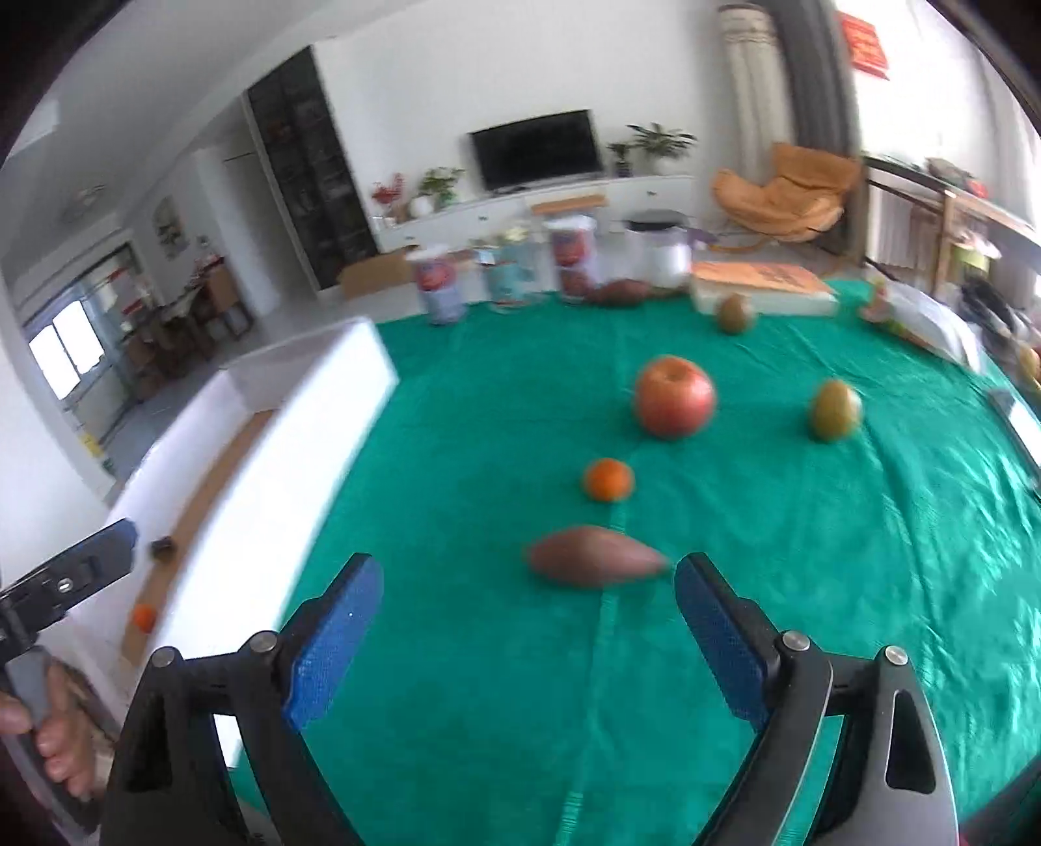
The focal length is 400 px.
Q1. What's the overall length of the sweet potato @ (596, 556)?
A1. That's around 3 in.

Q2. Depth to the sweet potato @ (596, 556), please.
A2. I'd estimate 9 in.

